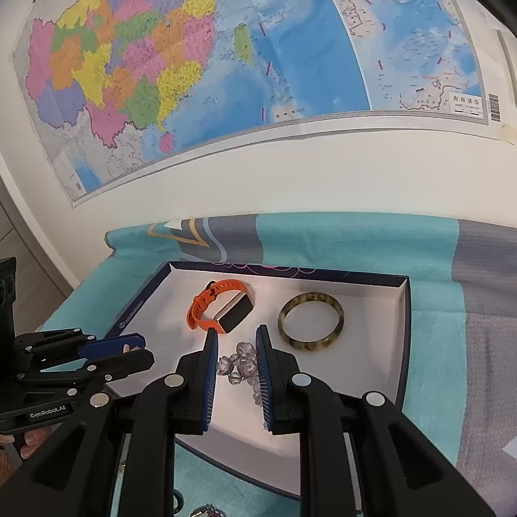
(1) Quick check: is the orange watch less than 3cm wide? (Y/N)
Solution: N
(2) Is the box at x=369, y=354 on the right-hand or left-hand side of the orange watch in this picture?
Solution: right
